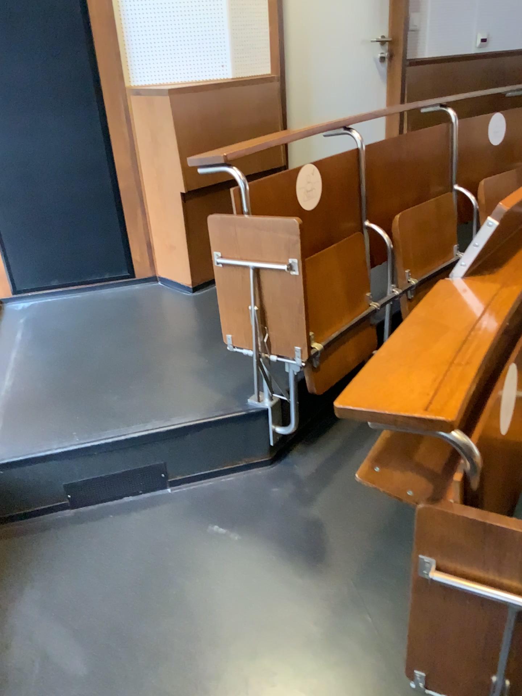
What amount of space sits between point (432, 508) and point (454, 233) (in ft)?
6.06

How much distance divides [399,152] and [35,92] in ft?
5.02

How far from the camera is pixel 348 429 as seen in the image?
2.14 meters

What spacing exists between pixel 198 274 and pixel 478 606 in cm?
211

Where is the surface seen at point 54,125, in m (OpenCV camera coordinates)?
(-0.89, -0.93, 2.49)

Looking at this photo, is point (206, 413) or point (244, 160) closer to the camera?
point (206, 413)

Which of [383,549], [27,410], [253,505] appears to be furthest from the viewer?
[27,410]

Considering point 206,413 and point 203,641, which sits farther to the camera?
point 206,413

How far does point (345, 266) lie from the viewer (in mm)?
1943

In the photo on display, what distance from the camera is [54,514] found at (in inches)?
70.1

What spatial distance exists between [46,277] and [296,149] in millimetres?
1322

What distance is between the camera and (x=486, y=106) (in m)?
2.60

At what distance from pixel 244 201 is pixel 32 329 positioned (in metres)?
1.24

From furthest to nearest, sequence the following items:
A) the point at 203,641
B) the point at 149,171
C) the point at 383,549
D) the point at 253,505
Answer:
the point at 149,171, the point at 253,505, the point at 383,549, the point at 203,641

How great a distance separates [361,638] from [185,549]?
1.78 feet

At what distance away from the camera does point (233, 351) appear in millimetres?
1981

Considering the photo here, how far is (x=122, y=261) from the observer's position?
2828 mm

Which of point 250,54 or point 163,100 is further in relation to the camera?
point 250,54

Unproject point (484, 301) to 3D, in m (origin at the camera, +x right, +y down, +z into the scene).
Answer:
(0.45, -0.08, 1.15)

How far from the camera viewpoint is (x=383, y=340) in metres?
1.90

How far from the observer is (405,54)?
3328mm

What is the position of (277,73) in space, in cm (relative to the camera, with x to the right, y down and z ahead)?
(8, -129, 278)

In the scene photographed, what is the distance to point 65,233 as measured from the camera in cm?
269
